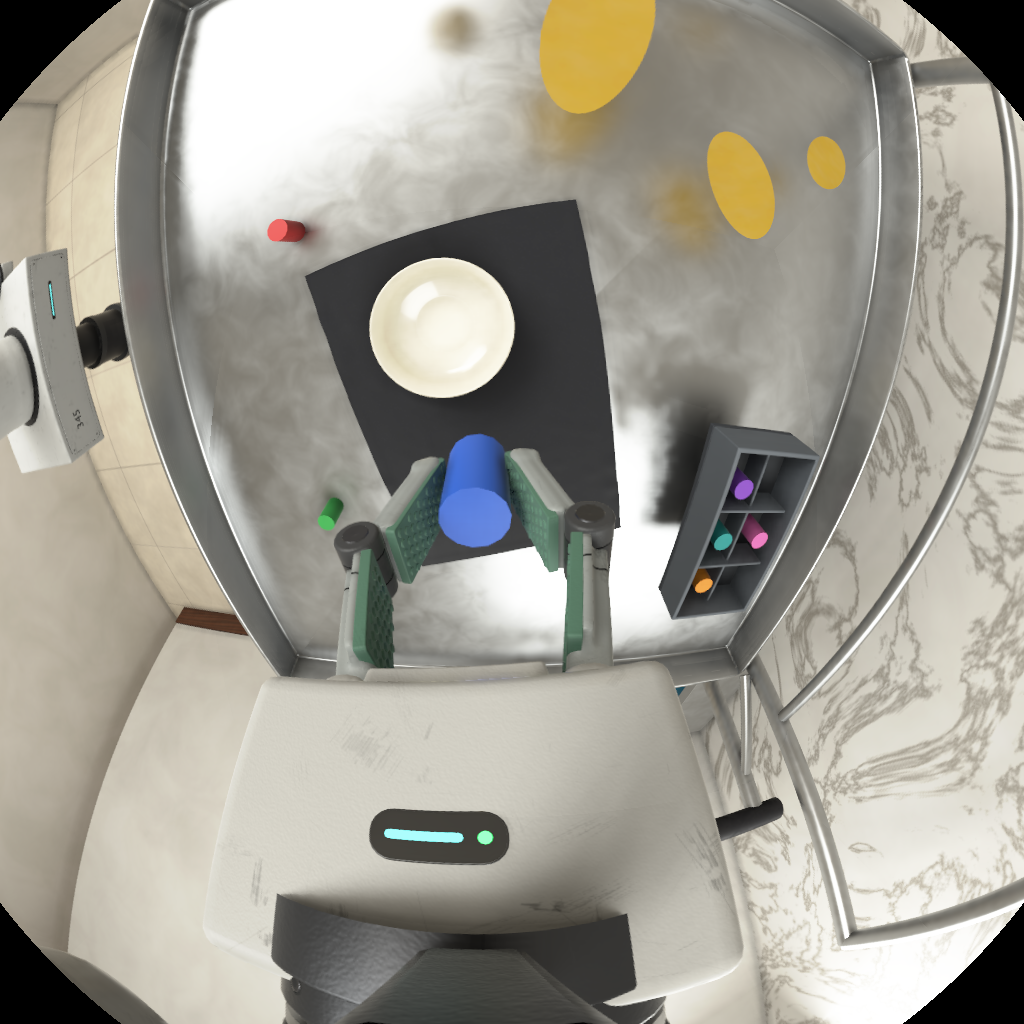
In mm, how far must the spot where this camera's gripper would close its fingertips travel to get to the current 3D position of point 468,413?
330

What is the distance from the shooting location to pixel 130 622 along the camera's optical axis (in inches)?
56.29

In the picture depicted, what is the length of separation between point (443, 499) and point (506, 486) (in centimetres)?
2.5

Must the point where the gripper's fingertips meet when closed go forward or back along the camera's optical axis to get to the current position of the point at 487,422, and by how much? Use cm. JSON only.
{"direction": "forward", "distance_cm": 31.6}

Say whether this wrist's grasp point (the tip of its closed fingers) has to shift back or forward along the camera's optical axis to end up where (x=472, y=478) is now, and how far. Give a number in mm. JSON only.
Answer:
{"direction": "back", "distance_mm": 23}

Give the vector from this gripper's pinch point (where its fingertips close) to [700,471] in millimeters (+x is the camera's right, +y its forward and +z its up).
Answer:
(236, 262, 39)

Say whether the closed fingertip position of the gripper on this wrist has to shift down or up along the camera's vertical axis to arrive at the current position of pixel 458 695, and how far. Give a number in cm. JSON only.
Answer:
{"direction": "down", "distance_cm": 3.8}

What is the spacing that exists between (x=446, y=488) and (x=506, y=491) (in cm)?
2.2

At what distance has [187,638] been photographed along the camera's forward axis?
1.636 meters

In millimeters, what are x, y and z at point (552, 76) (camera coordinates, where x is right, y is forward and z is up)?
(35, 182, 381)

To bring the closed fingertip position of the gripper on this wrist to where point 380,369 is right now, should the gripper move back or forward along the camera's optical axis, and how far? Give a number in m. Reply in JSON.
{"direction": "forward", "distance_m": 0.268}

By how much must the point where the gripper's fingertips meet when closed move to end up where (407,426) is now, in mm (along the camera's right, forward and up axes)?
(-118, 313, 99)

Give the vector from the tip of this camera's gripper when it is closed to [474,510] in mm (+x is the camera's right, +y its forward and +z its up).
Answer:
(1, -23, -8)

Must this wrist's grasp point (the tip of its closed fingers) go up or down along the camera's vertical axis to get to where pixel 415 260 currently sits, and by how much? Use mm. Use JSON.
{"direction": "up", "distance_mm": 266}

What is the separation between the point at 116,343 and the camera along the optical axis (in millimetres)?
470

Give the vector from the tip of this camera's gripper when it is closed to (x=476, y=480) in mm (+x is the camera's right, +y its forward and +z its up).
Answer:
(2, -24, 2)

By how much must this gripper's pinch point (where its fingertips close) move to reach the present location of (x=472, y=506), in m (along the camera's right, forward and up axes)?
(0.000, -0.024, -0.007)

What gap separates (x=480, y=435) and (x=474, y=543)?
0.050m

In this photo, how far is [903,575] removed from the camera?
35.9 cm

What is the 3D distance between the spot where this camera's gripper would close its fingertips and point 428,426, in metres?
0.342
